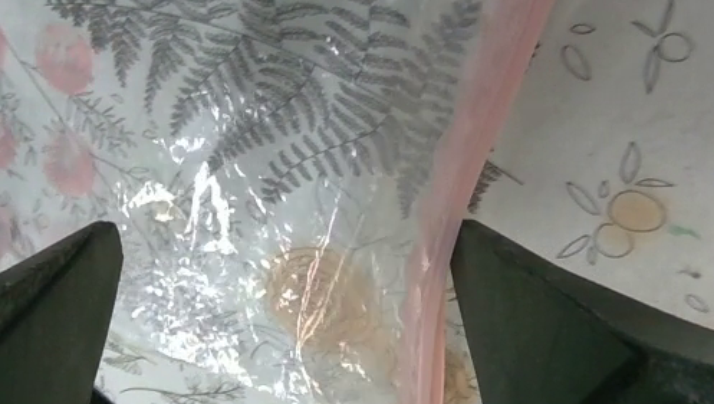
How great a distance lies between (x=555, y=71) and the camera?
0.158 meters

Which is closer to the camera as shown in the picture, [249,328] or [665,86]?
[665,86]

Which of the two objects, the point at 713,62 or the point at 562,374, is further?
the point at 713,62

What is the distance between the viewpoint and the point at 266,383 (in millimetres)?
232

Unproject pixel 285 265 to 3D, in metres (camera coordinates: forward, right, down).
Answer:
(0.209, -0.025, 0.021)

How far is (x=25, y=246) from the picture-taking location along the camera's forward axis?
250 mm

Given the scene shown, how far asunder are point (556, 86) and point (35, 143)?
18.6 centimetres

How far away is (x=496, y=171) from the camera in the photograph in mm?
173

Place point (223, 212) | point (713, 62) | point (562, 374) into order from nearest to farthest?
point (562, 374)
point (713, 62)
point (223, 212)

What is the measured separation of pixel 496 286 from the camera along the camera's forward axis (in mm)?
122

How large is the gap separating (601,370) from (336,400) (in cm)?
15.3

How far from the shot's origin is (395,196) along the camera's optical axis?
18.6cm

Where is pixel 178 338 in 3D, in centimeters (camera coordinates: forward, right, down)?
(23.9, -7.0, 5.3)

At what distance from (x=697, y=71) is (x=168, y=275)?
0.582 ft

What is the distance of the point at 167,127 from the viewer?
0.666 feet

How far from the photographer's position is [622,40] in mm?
151

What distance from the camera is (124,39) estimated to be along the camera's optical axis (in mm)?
195

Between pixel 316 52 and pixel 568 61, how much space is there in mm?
67

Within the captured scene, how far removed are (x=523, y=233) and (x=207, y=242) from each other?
0.105m

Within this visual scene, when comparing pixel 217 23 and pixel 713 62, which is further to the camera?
pixel 217 23

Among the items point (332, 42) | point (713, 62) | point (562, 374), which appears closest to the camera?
point (562, 374)

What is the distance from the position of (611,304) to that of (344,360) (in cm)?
13.1

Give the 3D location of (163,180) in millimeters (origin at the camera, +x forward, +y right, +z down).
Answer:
(212, -68, -8)
